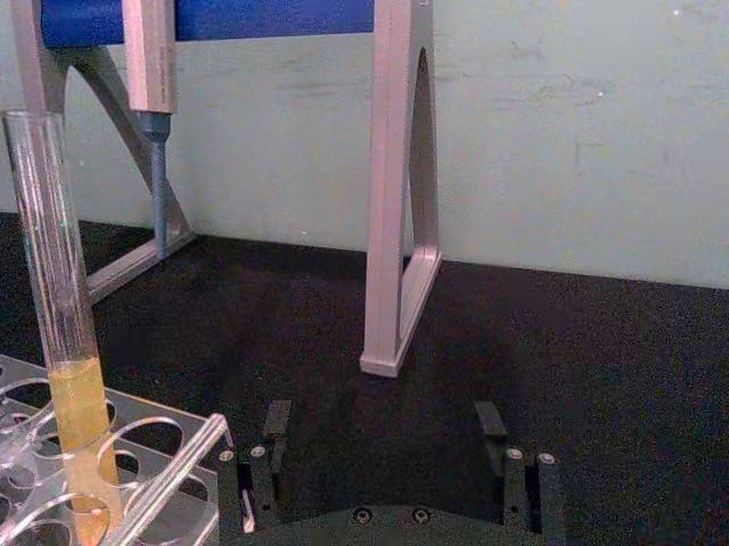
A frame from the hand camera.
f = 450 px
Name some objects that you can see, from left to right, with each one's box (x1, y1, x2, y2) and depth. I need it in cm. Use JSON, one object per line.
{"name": "glass test tube", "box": [1, 111, 121, 544], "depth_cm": 15.1}
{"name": "pipette stand", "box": [11, 0, 442, 378], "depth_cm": 32.4}

